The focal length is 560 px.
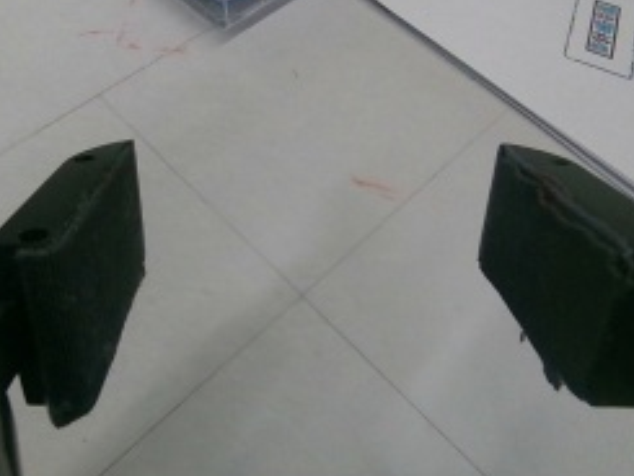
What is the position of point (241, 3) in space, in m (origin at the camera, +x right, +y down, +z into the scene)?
(-0.026, -0.081, 0.192)

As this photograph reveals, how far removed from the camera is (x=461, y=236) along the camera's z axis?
0.541 feet

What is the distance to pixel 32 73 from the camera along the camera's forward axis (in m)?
0.18

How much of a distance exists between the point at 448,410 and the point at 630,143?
0.11 m

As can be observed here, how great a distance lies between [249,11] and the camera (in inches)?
7.73

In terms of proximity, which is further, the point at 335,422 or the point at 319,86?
the point at 319,86

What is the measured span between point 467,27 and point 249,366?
14.2 cm

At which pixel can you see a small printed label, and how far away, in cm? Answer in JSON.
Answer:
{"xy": [599, 29], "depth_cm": 20.8}

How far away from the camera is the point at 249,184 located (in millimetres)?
165

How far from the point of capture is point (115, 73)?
179 mm

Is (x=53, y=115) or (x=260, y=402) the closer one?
(x=260, y=402)

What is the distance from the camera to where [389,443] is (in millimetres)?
136

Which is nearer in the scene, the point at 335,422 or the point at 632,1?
the point at 335,422

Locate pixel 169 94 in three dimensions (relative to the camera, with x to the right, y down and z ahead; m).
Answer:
(-0.048, -0.046, 0.177)

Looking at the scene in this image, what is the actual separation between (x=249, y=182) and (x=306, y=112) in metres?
0.03

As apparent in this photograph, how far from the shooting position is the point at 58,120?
168 mm

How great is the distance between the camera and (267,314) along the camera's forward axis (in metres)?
0.15

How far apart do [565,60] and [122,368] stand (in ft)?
0.57
